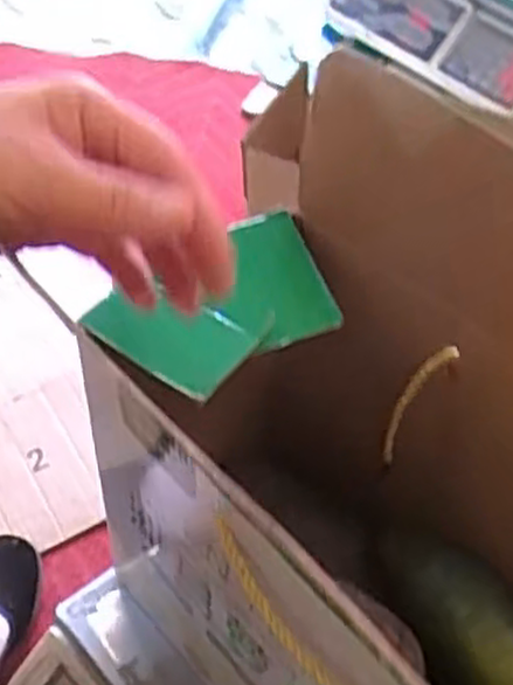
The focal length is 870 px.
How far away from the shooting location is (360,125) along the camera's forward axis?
38.5 centimetres

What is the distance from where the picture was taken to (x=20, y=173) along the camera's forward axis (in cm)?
29.7

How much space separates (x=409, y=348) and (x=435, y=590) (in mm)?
134

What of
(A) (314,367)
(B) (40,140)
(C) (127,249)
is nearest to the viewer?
(B) (40,140)

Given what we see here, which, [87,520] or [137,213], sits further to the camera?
[87,520]

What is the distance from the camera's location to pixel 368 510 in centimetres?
53.4

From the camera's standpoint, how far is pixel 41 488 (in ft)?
2.550

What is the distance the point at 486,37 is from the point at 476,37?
0.015 m

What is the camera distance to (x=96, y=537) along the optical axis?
741 mm

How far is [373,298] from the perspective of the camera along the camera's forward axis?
1.504 ft

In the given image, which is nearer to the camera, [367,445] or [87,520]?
[367,445]

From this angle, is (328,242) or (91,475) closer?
(328,242)

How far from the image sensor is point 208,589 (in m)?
0.429

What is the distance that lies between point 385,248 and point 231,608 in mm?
192

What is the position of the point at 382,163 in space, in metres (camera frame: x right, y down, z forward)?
(0.055, -0.077, 0.393)

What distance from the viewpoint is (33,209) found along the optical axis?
1.011 ft

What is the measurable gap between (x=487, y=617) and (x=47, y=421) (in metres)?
0.484

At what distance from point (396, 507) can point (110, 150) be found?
0.976ft

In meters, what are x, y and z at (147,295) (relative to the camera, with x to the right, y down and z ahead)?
(-0.047, -0.020, 0.377)

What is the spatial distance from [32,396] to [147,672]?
13.48 inches

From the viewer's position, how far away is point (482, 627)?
17.60 inches

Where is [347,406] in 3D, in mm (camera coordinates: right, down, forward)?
(54, 38, 513)

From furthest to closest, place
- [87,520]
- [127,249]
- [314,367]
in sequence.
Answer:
[87,520] → [314,367] → [127,249]
